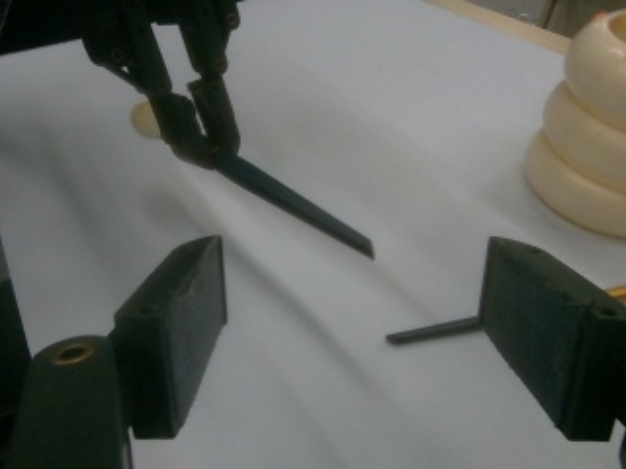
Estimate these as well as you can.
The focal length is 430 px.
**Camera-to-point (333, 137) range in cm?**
32.3 cm

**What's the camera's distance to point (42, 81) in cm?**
38.1 cm

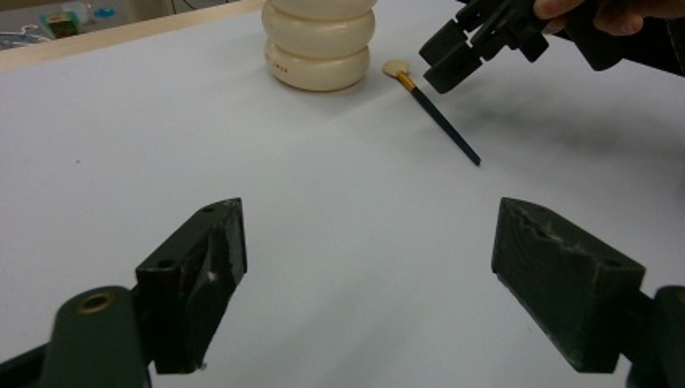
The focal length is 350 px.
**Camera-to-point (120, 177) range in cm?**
23.6 cm

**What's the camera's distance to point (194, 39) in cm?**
38.5 cm

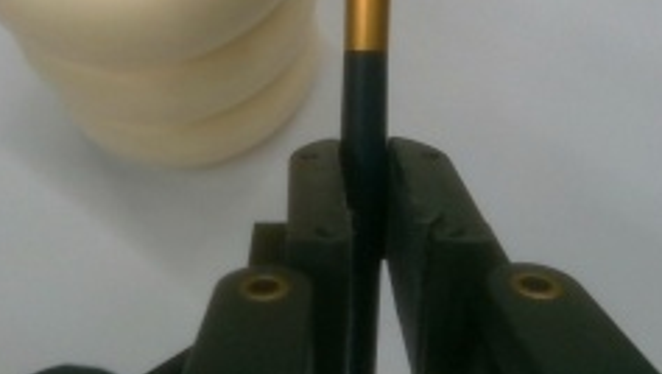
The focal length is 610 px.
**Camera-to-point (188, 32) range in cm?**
15.6 cm

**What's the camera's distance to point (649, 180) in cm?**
22.9 cm

